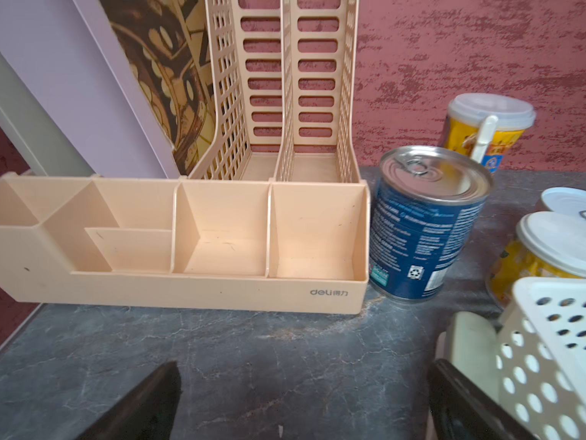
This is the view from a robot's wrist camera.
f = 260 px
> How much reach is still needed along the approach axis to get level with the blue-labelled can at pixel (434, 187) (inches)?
5.0 in.
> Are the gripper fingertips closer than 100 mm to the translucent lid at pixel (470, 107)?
no
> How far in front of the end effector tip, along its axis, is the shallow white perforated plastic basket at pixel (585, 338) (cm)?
The shallow white perforated plastic basket at pixel (585, 338): 7.1 cm.
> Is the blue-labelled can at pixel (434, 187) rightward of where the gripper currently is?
yes
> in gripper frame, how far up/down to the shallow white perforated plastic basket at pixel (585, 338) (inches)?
In the end effector's frame, the vertical correction needed to align with the shallow white perforated plastic basket at pixel (585, 338) is 2.6 in down.
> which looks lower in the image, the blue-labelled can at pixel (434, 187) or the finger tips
In the image, the finger tips appear lower than the blue-labelled can at pixel (434, 187).
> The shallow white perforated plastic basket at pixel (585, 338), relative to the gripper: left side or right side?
Looks like right.
